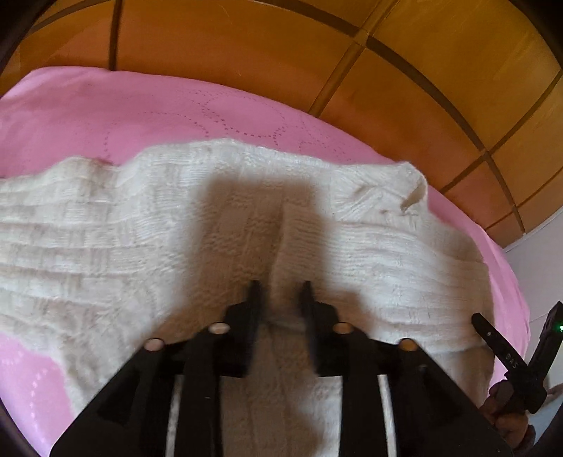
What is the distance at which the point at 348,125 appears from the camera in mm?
297

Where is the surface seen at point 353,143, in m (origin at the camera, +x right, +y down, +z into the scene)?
(0.100, -0.129, 0.272)

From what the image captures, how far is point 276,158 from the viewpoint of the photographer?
160 millimetres

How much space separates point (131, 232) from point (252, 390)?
107 millimetres

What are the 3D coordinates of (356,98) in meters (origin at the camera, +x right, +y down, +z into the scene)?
(0.109, -0.198, 0.255)

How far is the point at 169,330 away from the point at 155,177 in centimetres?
9.3

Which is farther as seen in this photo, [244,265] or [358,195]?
[358,195]

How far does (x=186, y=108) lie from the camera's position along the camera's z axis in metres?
0.177

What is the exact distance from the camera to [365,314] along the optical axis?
0.130 m

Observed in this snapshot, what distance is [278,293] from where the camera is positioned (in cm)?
11.5

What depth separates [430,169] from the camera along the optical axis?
346 mm

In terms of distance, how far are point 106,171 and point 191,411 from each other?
153 millimetres

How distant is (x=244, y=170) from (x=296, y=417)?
158 millimetres

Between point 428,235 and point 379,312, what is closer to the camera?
point 379,312

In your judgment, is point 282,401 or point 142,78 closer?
point 282,401

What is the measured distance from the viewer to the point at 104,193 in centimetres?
10.4

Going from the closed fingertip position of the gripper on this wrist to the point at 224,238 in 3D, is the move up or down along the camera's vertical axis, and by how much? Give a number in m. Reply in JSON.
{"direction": "up", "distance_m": 0.033}

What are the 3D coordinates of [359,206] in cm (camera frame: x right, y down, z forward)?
(6.3, -2.4, 16.7)

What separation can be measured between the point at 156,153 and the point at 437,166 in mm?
460

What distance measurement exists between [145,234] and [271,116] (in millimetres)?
189

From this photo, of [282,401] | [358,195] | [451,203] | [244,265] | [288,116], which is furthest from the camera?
[451,203]

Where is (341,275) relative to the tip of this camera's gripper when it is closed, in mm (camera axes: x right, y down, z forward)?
(39, -9, 5)

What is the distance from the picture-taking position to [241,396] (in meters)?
0.082

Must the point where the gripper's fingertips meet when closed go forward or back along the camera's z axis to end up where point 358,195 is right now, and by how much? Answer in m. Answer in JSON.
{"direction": "forward", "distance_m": 0.039}

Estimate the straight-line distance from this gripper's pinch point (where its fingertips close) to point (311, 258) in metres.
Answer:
0.028

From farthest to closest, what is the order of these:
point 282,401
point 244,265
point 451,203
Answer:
point 451,203, point 244,265, point 282,401

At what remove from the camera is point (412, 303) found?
148 mm
